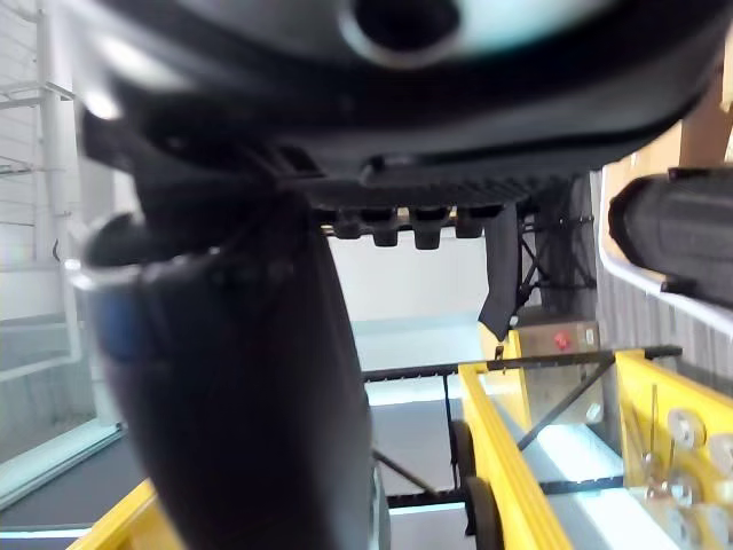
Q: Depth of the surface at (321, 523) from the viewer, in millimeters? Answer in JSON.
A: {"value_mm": 62}
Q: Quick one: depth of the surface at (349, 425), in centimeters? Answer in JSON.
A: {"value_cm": 6.6}
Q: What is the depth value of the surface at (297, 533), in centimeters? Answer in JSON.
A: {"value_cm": 6.1}
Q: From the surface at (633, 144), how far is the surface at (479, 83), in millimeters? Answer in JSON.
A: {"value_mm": 32}
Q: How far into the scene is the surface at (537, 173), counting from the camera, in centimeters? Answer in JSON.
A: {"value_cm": 6.4}
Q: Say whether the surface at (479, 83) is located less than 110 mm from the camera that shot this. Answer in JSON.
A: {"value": true}
